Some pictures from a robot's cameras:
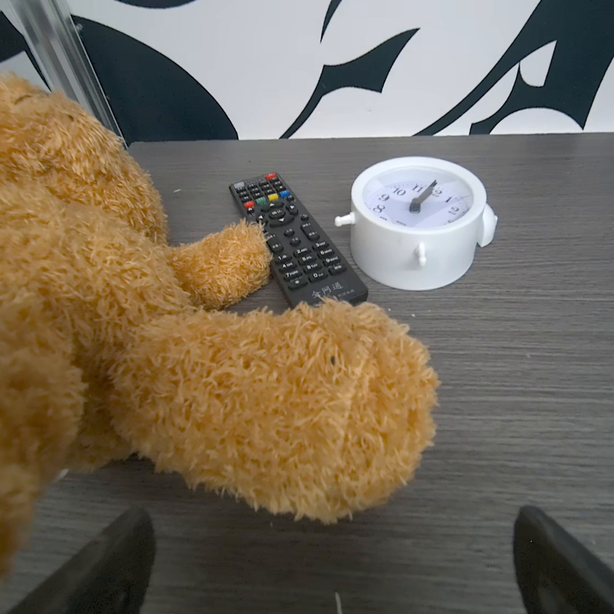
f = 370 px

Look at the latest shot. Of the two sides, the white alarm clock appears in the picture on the right.
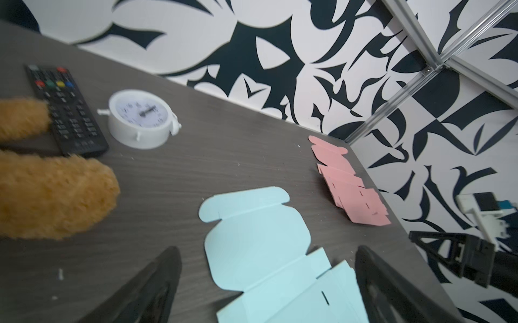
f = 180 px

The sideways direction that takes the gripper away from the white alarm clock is right.
